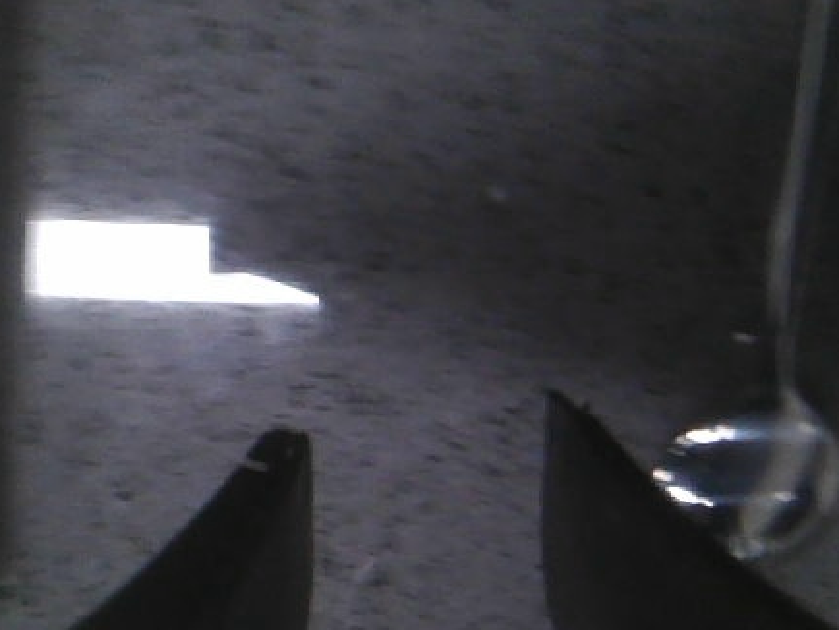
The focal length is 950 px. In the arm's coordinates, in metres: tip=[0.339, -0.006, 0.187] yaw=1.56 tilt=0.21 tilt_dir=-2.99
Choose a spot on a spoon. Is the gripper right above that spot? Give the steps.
Spoon: at (756, 472)
Where the gripper would land: (446, 337)
Offset right in the image ≈ 0.062 m
Offset up in the image ≈ -0.029 m
Image right, in the arm's axes = (cos(yaw), sin(yaw)) = (cos(1.56), sin(1.56)) = (0.011, 1.000)
Image up, in the arm's axes = (-sin(yaw), cos(yaw)) = (-1.000, 0.011)
Move = offset right × image right + offset up × image up = 0.062 × (0.011, 1.000) + (-0.029) × (-1.000, 0.011) = (0.030, 0.062) m
New position = tip + move = (0.339, -0.006) + (0.030, 0.062) = (0.369, 0.056) m
Distance to move = √(0.030² + 0.062²) = 0.069 m
Lined up (within 0.02 m)? 0.069 ≥ 0.02, so no
